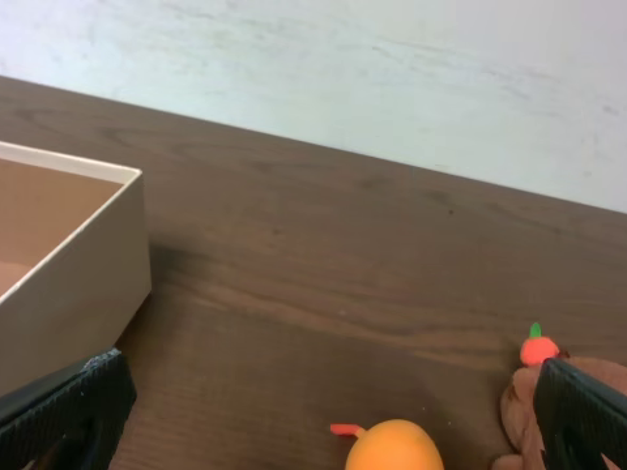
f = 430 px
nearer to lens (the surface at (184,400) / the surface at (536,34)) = surface at (184,400)
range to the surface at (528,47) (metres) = 0.49
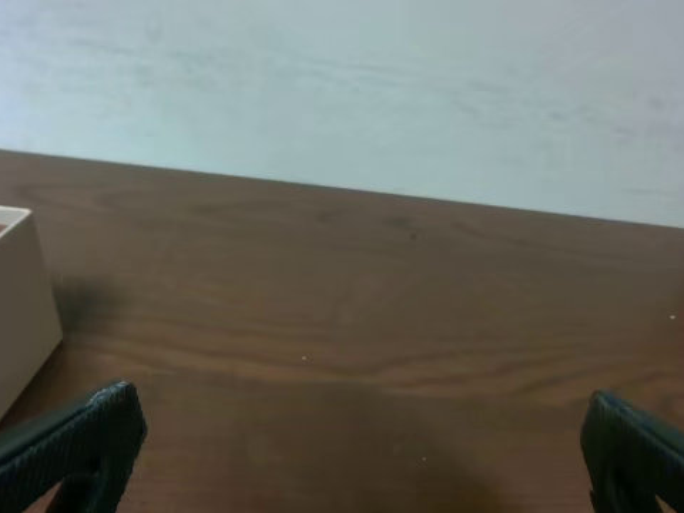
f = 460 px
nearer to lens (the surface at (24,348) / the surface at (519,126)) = surface at (24,348)
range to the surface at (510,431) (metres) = 0.30
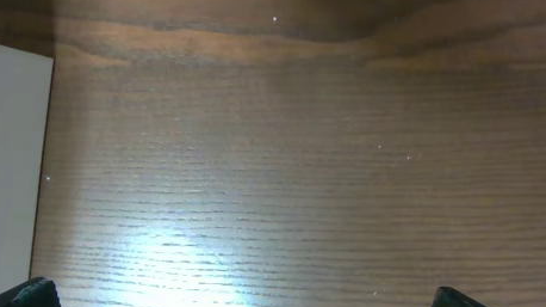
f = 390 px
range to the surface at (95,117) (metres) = 0.23
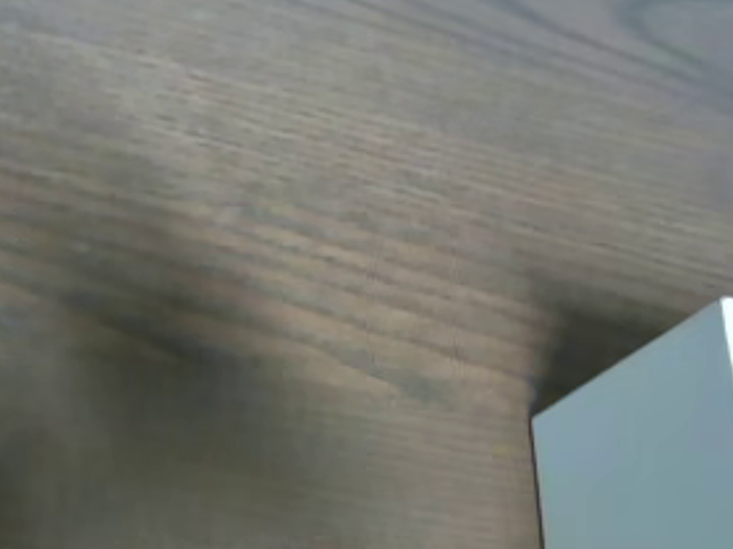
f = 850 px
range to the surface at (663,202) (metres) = 0.44
